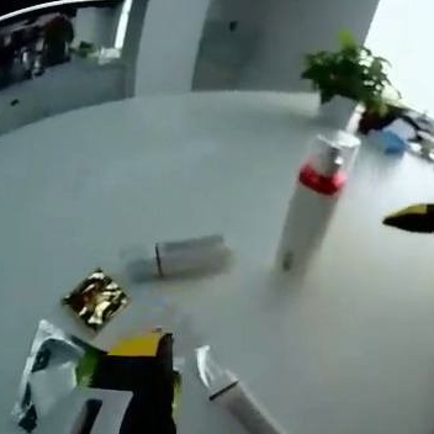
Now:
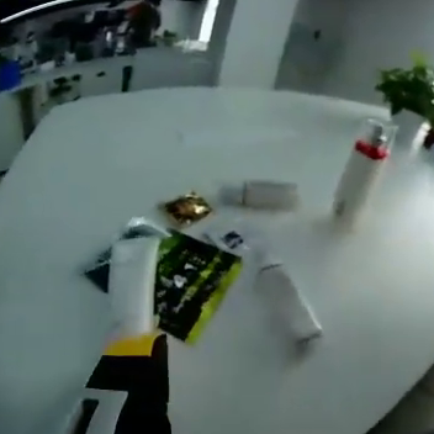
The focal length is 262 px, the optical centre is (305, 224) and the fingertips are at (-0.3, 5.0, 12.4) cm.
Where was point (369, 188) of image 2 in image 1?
[323, 232]
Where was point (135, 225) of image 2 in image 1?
[44, 340]
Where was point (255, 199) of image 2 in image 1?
[174, 267]
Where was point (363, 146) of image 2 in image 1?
[312, 177]
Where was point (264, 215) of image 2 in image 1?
[190, 286]
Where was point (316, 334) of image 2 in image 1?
out of view
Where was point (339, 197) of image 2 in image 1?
[285, 247]
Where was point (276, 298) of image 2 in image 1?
[243, 429]
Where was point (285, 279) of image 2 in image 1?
[247, 405]
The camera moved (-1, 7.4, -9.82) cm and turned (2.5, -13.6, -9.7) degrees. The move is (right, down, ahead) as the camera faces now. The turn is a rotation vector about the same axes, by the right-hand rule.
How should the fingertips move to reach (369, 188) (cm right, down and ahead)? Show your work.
In image 1: (323, 232)
Lens distortion: small
Corrected for the turn = (323, 232) rotated by (-2.5, 13.6, 9.7) degrees = (385, 253)
Shift in y = 253 - 188 = 65 px
Pixels from centre = 253 - 224 = 29 px
Depth = (focal length * move down - pixels from centre * move ahead) / shift = (262 * 7.4 - 29 * (-9.82)) / 65 = (1938.8 - (-284.78)) / 65 = 2223.58 / 65 = 34.2 cm
Right of the camera: about 8.6 cm
Down from the camera: about -4.9 cm
Offset = (right, down, depth) - fingertips = (8.6, -4.9, 34.2) - (-0.3, 5.0, 12.4) = (8.9, -9.9, 21.8) cm
Between the fingers? no
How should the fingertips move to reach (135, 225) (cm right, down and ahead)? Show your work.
In image 1: (44, 340)
Lens distortion: too large to triangulate
Depth: about 28.0 cm
Right of the camera: about -21.5 cm
Down from the camera: about 0.1 cm
Offset = (right, down, depth) - fingertips = (-21.5, 0.1, 28.0) - (-0.3, 5.0, 12.4) = (-21.2, -4.9, 15.6) cm
Between the fingers? no
